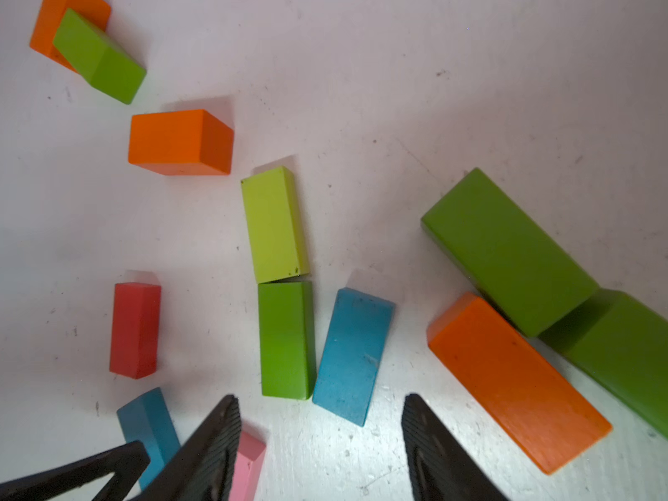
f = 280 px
- From where this photo was taken, how far away is the blue block at pixel [353, 355]?
- ~147 mm.
- Between the green block at pixel [287, 341] and the blue block at pixel [353, 355], how far is it?
- ~38 mm.
- Is it the point at [375, 375] or the point at [480, 190] that's farther from the camera?
- The point at [375, 375].
- please estimate depth for the lime block at pixel [274, 226]
- ~160 mm.
- How far is the green block at pixel [287, 341] from where the picture was taken?
- ~157 mm.
- For the log: distance between the point at [480, 190] and the lime block at pixel [274, 226]?
- ~104 mm.
- Measure the point at [187, 133] to the point at [608, 355], straight line.
- ~216 mm.
- distance from the point at [407, 264] to the point at [375, 375]?
- ~56 mm.
